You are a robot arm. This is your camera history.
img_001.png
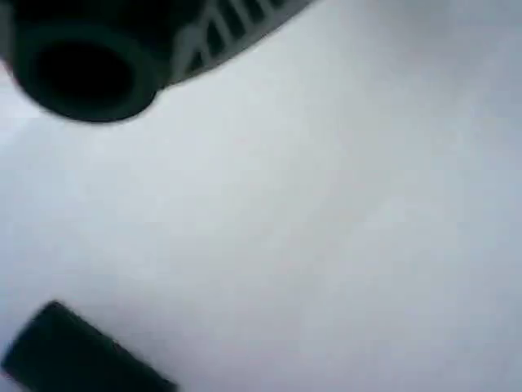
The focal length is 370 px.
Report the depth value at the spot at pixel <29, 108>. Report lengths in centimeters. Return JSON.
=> {"answer_cm": 20.8}
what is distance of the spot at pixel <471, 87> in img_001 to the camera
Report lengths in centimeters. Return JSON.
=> {"answer_cm": 21.2}
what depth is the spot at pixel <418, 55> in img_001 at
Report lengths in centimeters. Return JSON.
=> {"answer_cm": 20.6}
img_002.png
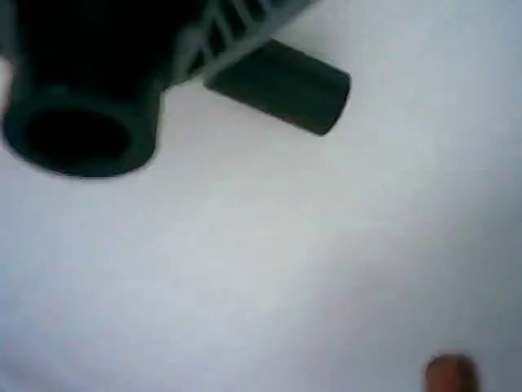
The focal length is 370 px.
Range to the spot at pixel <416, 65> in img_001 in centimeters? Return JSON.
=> {"answer_cm": 20.8}
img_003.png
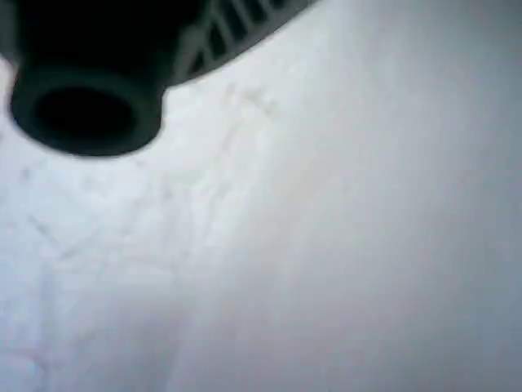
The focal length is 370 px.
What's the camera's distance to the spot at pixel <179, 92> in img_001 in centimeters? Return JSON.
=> {"answer_cm": 20.8}
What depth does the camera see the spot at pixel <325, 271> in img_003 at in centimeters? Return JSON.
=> {"answer_cm": 22.8}
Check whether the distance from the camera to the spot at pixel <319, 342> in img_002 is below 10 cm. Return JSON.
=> {"answer": false}
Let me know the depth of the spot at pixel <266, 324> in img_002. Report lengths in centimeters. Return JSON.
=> {"answer_cm": 20.8}
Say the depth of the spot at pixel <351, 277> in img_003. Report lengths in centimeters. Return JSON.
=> {"answer_cm": 23.0}
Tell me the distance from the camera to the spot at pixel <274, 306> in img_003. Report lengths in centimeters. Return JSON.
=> {"answer_cm": 22.7}
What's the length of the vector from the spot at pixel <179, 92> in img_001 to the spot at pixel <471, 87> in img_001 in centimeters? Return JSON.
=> {"answer_cm": 16.6}
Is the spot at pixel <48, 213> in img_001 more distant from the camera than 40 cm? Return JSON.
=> {"answer": false}
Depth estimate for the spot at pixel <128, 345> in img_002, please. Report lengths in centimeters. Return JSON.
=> {"answer_cm": 20.3}
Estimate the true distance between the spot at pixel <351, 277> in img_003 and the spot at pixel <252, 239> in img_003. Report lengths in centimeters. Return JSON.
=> {"answer_cm": 6.7}
